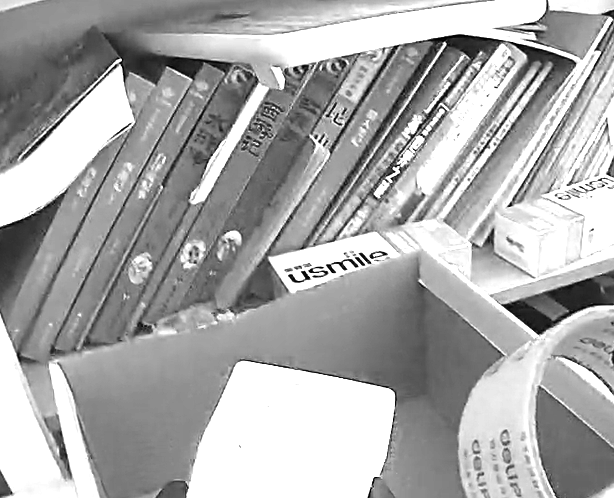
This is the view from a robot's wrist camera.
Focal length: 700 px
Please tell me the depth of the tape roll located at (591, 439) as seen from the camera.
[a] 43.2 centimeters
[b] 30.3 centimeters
b
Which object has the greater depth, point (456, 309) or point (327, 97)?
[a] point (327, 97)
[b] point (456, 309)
a
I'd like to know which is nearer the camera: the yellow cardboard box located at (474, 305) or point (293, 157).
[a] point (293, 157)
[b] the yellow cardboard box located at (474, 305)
b
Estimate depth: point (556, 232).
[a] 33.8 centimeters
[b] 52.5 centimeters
b
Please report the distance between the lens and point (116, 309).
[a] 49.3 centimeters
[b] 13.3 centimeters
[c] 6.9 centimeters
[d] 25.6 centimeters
a
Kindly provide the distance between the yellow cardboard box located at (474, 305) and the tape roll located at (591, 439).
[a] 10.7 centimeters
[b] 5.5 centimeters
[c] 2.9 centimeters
a
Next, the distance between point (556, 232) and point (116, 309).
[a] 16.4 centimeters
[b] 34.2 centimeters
b
